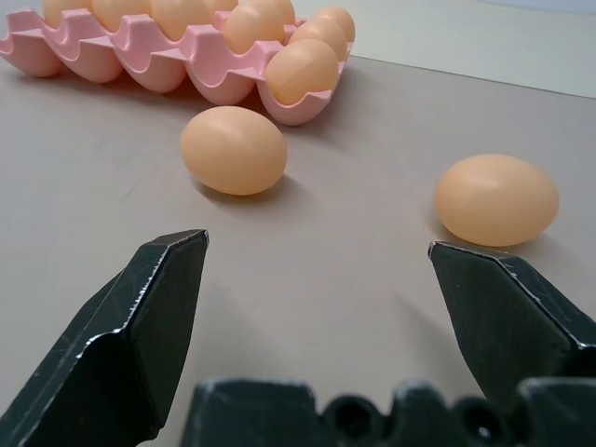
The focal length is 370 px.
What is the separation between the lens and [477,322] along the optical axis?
81 millimetres

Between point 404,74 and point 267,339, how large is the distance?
0.276m

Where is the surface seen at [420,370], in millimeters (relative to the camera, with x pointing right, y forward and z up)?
(40, 115, -46)

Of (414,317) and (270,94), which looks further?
(270,94)

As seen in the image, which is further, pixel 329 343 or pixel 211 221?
pixel 211 221

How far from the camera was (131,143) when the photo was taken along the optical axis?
20.5 cm

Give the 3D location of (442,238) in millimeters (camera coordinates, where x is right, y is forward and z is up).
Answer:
(67, 164, -7)

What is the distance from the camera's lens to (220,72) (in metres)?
0.235

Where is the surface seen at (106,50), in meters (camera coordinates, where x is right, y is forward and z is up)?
(-0.113, 0.220, 0.104)

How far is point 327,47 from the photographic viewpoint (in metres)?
0.214

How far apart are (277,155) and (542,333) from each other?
0.121m

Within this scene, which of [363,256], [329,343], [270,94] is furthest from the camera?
[270,94]

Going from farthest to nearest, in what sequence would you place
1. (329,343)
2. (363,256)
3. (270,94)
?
(270,94) > (363,256) > (329,343)

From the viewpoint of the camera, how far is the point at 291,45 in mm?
216

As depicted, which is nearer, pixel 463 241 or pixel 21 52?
pixel 463 241

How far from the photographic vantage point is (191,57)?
0.234 m

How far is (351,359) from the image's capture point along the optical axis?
0.384ft

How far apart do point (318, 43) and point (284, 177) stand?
87mm

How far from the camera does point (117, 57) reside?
0.713 ft

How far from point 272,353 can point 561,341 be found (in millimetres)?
79

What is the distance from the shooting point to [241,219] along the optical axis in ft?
0.539

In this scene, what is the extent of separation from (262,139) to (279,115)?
0.070m

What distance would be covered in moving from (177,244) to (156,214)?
0.091 meters
